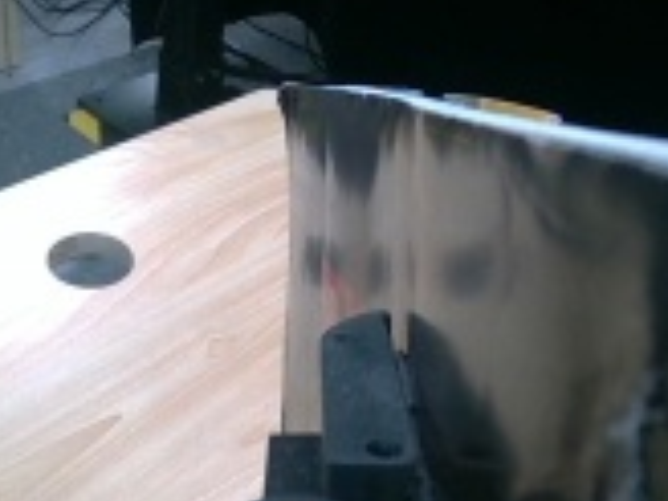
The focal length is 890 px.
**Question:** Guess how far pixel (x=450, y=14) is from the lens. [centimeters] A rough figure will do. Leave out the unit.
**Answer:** 157

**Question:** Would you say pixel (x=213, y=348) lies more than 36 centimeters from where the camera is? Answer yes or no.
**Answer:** Yes.

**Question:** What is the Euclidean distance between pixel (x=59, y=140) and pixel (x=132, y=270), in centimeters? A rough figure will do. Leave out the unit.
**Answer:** 119

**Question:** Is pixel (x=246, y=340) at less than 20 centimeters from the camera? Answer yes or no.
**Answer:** No.

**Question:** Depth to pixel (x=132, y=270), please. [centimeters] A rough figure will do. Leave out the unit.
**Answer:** 52

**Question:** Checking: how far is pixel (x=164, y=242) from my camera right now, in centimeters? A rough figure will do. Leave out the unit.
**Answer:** 55

